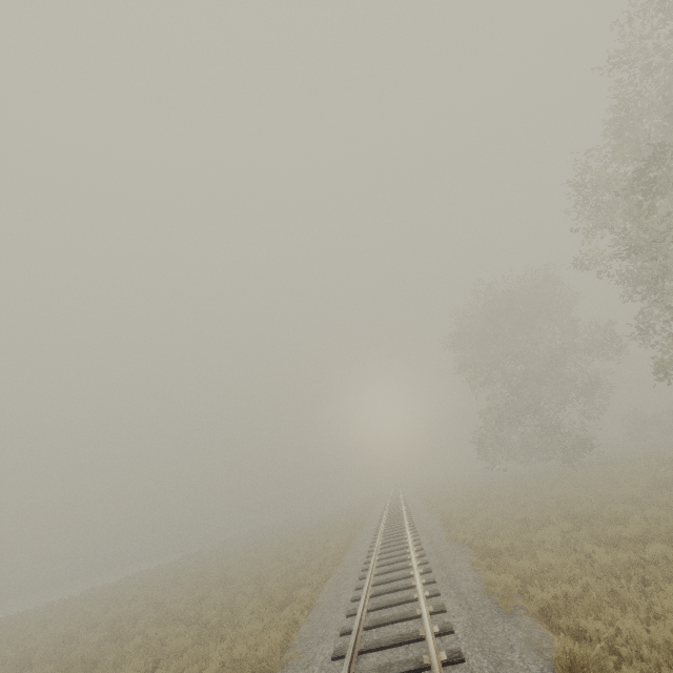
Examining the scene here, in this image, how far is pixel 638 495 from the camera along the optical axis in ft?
46.8

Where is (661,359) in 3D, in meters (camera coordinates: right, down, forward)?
(14.66, 1.02, 15.16)

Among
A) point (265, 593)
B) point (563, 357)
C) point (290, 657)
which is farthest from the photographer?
point (563, 357)

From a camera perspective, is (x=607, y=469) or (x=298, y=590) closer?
(x=298, y=590)

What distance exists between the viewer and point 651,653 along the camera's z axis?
204 inches

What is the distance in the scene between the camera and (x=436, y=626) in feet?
22.5

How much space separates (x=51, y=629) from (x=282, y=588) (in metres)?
14.1

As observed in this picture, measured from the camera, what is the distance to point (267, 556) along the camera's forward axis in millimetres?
23594

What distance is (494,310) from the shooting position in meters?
28.7

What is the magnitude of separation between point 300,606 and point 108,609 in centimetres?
1582

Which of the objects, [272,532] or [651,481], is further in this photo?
[272,532]

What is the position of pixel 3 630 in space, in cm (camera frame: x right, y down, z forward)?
(-2077, 1834, 2100)

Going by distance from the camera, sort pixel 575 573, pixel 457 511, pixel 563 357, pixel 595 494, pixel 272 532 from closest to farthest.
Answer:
pixel 575 573 < pixel 595 494 < pixel 457 511 < pixel 563 357 < pixel 272 532

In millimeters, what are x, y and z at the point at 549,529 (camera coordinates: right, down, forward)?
(7841, 7105, 12391)

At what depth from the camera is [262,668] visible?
7.86 meters

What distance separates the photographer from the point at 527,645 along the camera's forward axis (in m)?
5.88

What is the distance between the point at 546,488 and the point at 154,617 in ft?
78.3

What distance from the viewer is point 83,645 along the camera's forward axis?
1307 cm

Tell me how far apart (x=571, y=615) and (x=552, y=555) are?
181 inches

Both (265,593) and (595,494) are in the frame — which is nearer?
(265,593)

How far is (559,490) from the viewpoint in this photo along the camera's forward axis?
19.3 meters

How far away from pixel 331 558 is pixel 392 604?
9.40 m
